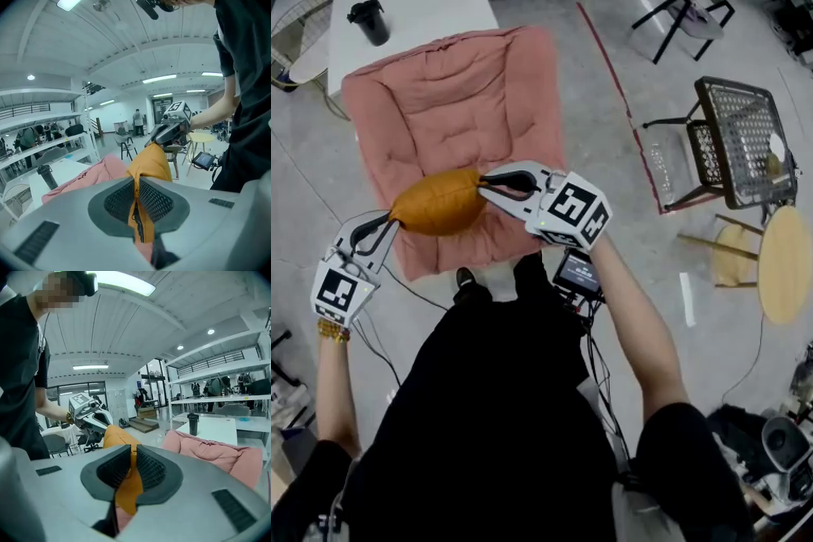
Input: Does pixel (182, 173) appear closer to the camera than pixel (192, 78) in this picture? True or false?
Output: True.
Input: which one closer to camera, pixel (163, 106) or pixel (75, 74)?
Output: pixel (75, 74)
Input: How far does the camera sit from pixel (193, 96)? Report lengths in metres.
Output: 4.46
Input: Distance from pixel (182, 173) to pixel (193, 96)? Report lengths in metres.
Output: 5.53
